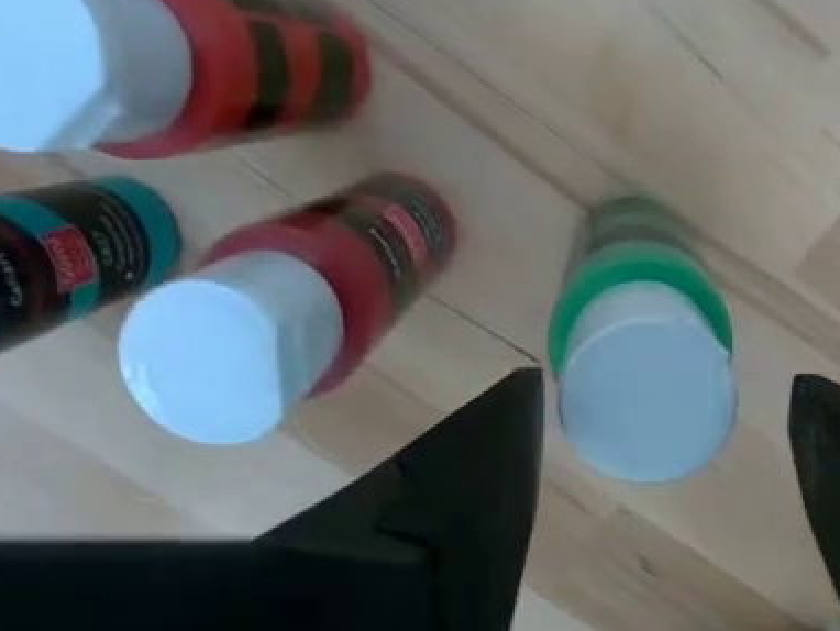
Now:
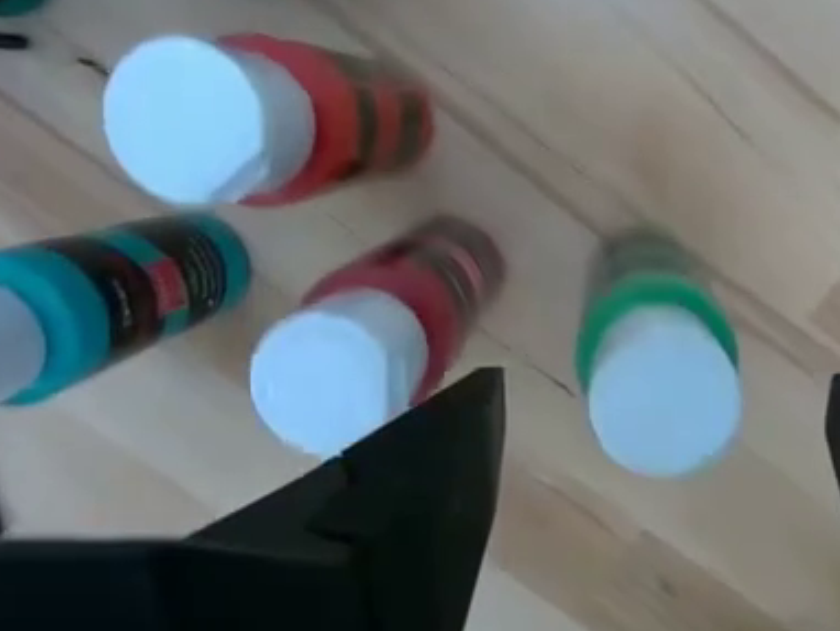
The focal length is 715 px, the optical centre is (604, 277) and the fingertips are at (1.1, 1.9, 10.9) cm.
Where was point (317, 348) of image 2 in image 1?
[194, 320]
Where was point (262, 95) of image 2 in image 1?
[101, 18]
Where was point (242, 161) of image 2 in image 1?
[84, 99]
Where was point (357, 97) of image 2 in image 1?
[253, 31]
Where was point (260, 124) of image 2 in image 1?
[100, 53]
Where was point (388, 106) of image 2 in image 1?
[302, 45]
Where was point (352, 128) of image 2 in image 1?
[249, 67]
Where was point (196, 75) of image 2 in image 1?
out of view
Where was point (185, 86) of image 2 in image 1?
[2, 6]
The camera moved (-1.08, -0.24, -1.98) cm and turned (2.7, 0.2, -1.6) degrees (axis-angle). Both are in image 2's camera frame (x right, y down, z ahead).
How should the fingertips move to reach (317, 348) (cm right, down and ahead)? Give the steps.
In image 1: (194, 320)
Lens distortion: small
Without the rotation = (194, 320) rotated by (-2.7, -0.2, 1.6) degrees = (188, 342)
Disparity in x = 188 - 317 = -129 px
Pixels from centre = 188 - 604 = -416 px
Depth = (focal length * move right - pixels from centre * move ahead) / disparity = (715 * (-1.08) - (-416) * (-1.98)) / (-129) = (-772.2 - 823.68) / (-129) = -1595.88 / (-129) = 12.4 cm
Right of the camera = (x - centre x) * depth / focal length = (317 - 604) * 12.4 / 715 = -5.0 cm
Down from the camera = (y - centre y) * depth / focal length = (348 - 277) * 12.4 / 715 = 1.2 cm
From the fingertips = (right, down, depth) - fingertips = (-5.0, 1.2, 12.4) - (1.1, 1.9, 10.9) = (-6.1, -0.7, 1.5) cm
Is that point where the fingertips would close? no
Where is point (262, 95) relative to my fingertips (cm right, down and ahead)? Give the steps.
In image 1: (101, 18)
Lens distortion: small
Without the rotation = (101, 18) rotated by (-2.7, -0.2, 1.6) degrees = (112, 41)
Disparity in x = 112 - 262 = -150 px
Pixels from centre = 112 - 604 = -492 px
Depth = (focal length * move right - pixels from centre * move ahead) / disparity = (715 * (-1.08) - (-492) * (-1.98)) / (-150) = (-772.2 - 974.16) / (-150) = -1746.36 / (-150) = 11.6 cm
Right of the camera = (x - centre x) * depth / focal length = (262 - 604) * 11.6 / 715 = -5.5 cm
Down from the camera = (y - centre y) * depth / focal length = (95 - 277) * 11.6 / 715 = -3.0 cm
From the fingertips = (right, down, depth) - fingertips = (-5.5, -3.0, 11.6) - (1.1, 1.9, 10.9) = (-6.6, -4.9, 0.7) cm
Is that point where the fingertips would close? no
